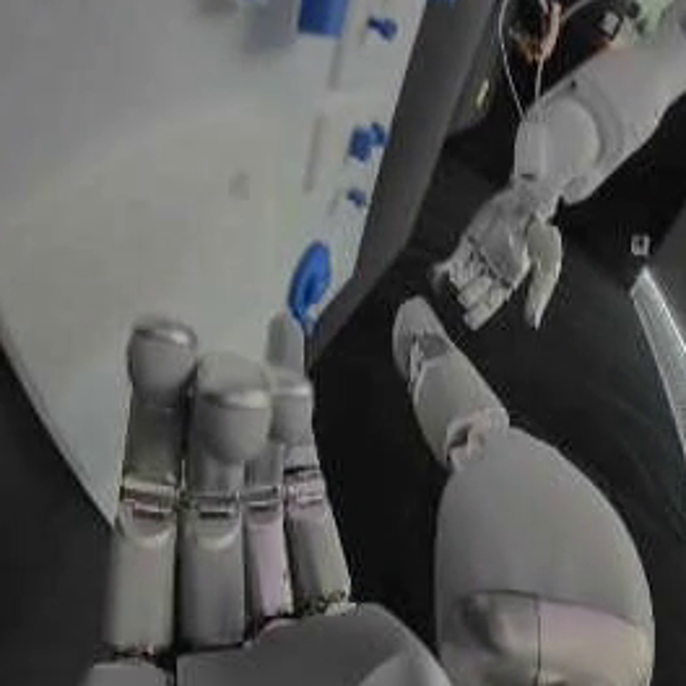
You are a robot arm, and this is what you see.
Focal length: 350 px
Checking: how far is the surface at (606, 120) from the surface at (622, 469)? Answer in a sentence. That's roughly 124.9 centimeters.
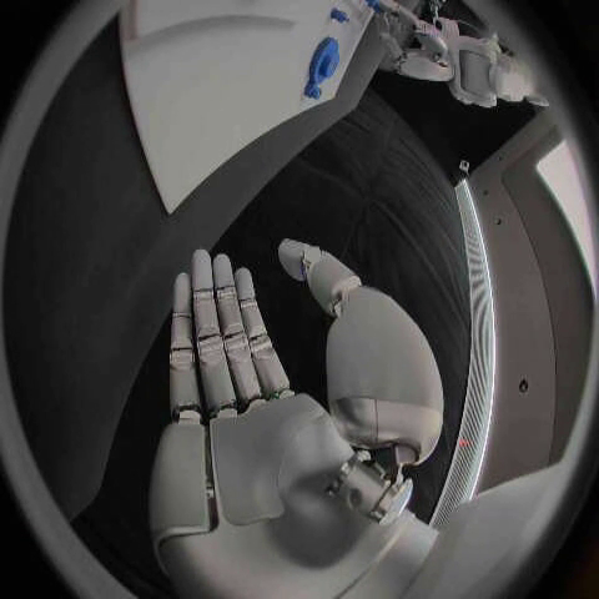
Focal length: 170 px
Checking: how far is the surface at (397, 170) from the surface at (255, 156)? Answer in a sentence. That's roughly 144.8 centimeters.
